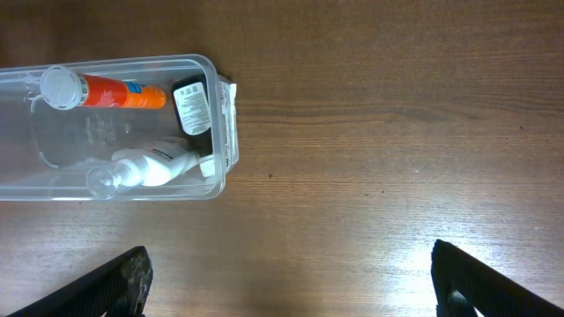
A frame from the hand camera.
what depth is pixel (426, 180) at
33.7 cm
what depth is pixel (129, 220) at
40.1 cm
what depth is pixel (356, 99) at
33.1 cm
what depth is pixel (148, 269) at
9.4 cm
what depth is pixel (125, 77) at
29.9 cm
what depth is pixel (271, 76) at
33.9 cm
